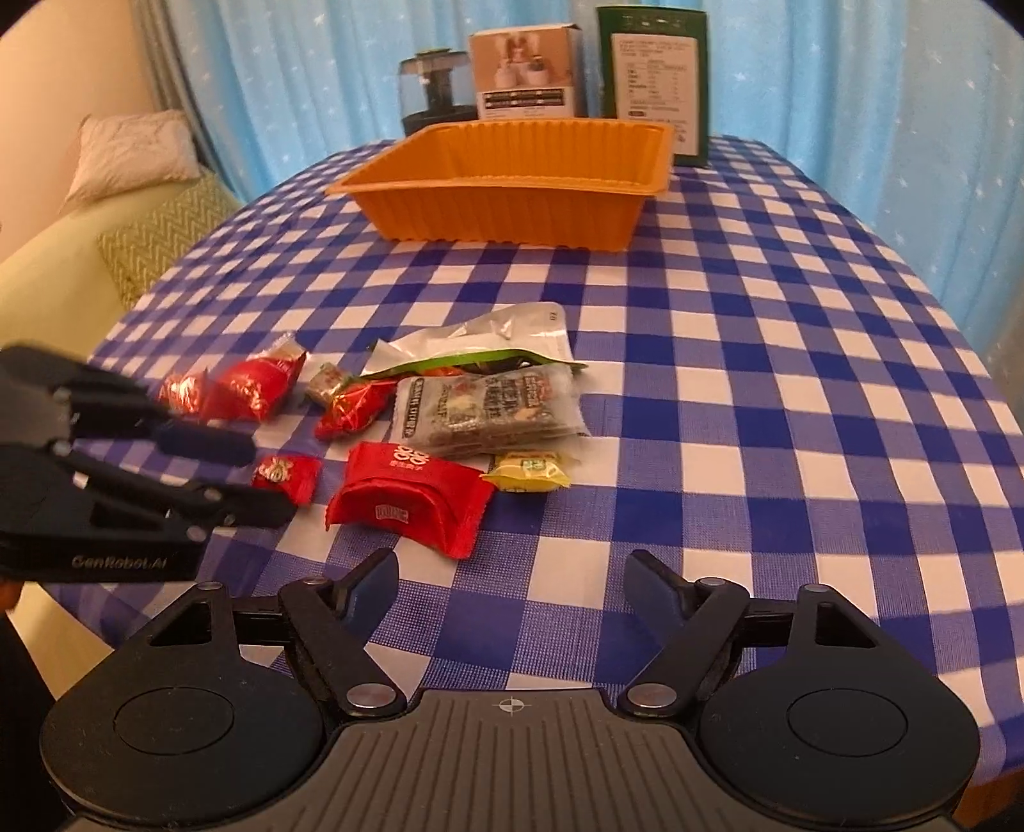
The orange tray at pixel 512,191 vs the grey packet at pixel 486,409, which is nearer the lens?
the grey packet
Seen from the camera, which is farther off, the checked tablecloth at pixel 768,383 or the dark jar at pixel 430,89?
the dark jar
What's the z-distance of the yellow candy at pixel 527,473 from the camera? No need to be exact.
about 18 centimeters
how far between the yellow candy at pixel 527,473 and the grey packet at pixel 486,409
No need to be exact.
about 4 centimeters
